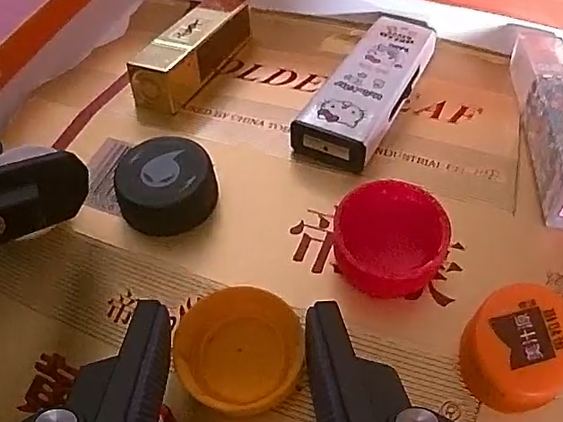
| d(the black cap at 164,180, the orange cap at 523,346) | 10 cm |
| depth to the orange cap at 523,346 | 11 cm |
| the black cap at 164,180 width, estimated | 3 cm |
